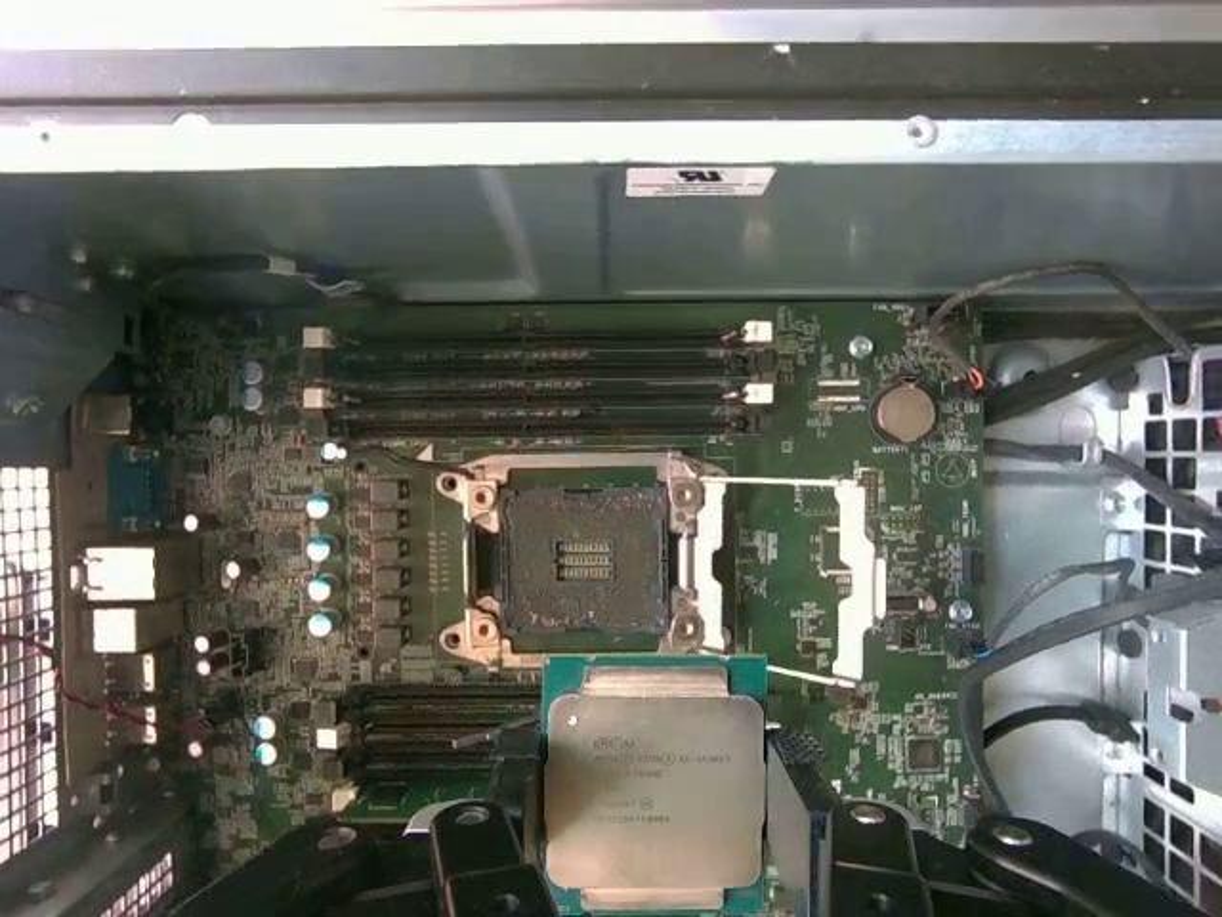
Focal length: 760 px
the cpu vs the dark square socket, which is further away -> the dark square socket
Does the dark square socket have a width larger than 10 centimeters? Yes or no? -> no
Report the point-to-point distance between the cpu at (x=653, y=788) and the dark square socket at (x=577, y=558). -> 13.0 centimeters
